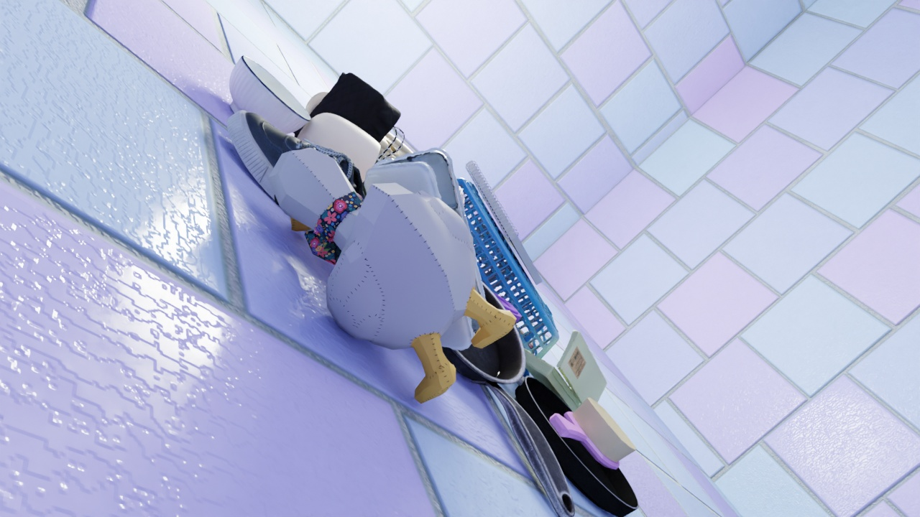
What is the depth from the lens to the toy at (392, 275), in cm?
58.8
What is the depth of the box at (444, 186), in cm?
70.8
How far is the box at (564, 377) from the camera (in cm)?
104.9
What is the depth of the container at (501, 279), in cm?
115.9
